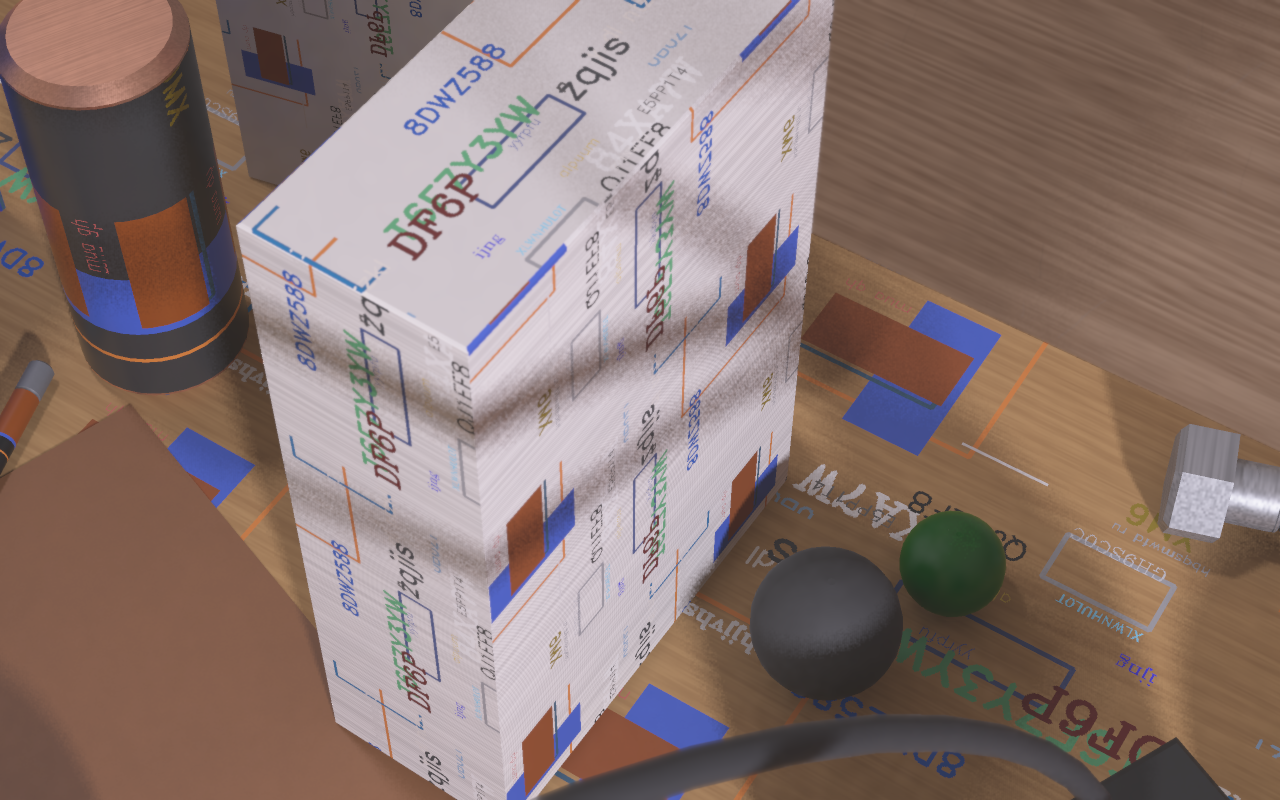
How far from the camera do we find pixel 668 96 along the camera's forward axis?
501mm

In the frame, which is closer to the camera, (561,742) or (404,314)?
(404,314)

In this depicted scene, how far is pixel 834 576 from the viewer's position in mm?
626

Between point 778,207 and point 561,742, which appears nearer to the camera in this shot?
point 778,207

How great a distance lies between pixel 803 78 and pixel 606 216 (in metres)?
0.086

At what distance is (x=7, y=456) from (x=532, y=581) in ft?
0.728

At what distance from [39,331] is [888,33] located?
1.219 metres

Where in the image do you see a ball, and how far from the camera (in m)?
(952, 563), 0.646 m

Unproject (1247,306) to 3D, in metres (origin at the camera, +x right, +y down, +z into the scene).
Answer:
(0.445, -0.068, 1.681)

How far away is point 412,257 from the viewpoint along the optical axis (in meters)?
0.472

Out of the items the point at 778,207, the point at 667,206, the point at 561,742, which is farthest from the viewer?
the point at 561,742

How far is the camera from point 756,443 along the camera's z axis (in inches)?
25.69

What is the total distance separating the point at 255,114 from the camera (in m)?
0.744

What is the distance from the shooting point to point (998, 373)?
0.723 meters

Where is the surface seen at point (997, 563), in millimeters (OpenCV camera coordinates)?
(101, 46, 651)

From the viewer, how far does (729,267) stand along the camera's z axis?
22.25 inches

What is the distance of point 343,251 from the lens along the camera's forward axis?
47.3 cm

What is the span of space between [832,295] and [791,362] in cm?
10.2
